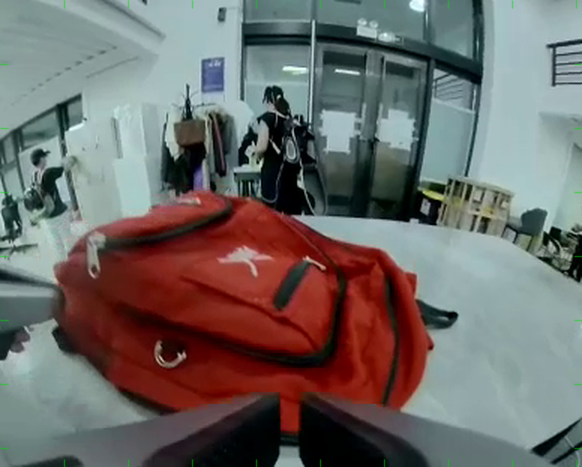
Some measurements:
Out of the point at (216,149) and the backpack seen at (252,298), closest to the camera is the backpack seen at (252,298).
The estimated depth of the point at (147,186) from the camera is 2.5 m.
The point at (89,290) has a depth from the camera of 0.2 m.
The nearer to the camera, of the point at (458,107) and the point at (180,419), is the point at (180,419).
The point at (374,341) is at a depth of 0.2 m.
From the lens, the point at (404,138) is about 3.1 m away.
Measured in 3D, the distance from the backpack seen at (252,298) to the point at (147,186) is 3.0 m.
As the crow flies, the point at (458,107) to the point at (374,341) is 4.2 m.
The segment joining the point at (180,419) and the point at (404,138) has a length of 3.7 m.
